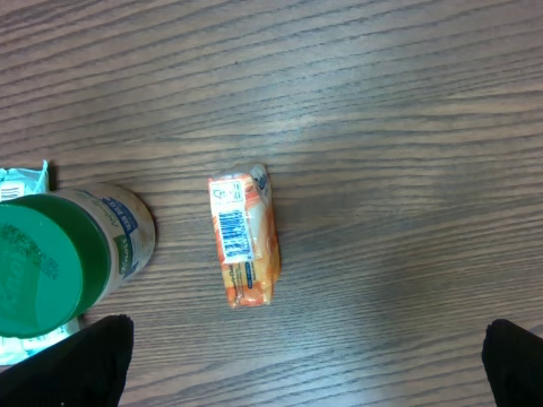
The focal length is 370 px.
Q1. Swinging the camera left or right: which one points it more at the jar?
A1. left

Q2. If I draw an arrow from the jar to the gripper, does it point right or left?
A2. right

